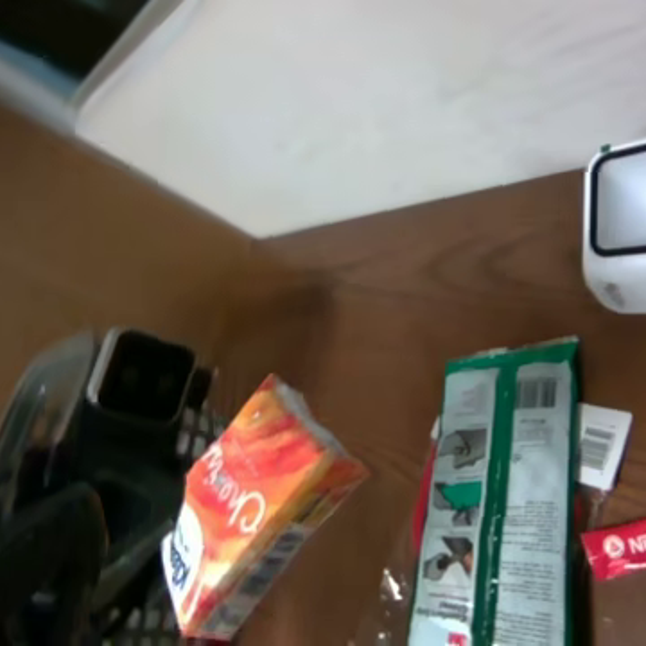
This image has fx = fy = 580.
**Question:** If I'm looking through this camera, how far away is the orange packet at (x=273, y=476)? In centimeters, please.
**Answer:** Seen from the camera, the orange packet at (x=273, y=476) lies at a depth of 18.3 centimeters.

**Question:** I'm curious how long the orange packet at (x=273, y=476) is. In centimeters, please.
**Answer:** Judging from the image, the orange packet at (x=273, y=476) is about 7.2 centimeters long.

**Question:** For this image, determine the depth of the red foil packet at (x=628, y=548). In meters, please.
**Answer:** The distance from the camera to the red foil packet at (x=628, y=548) is 0.412 meters.

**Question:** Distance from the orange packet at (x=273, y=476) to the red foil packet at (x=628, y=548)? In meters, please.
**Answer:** Measured point to point, the red foil packet at (x=628, y=548) and the orange packet at (x=273, y=476) are 0.330 meters apart.

